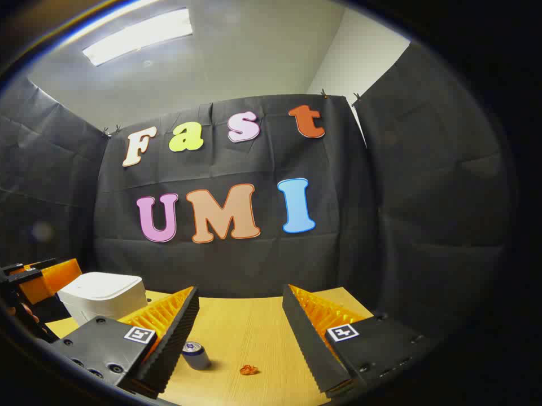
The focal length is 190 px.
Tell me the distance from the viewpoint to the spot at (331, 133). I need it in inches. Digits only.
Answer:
39.5
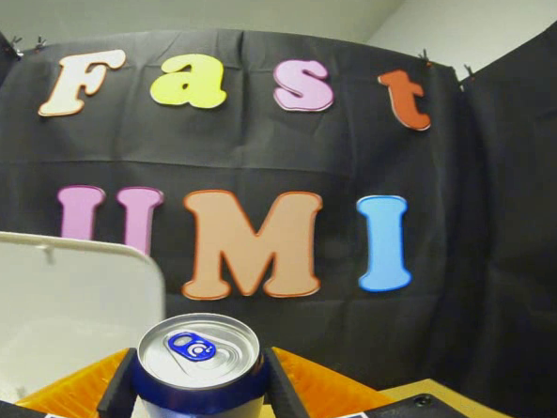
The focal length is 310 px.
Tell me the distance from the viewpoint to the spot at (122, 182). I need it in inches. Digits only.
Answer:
26.5
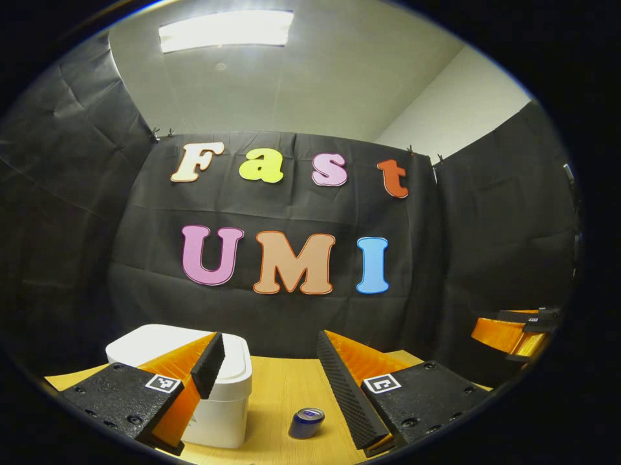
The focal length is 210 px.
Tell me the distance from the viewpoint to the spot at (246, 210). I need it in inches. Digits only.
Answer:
34.2
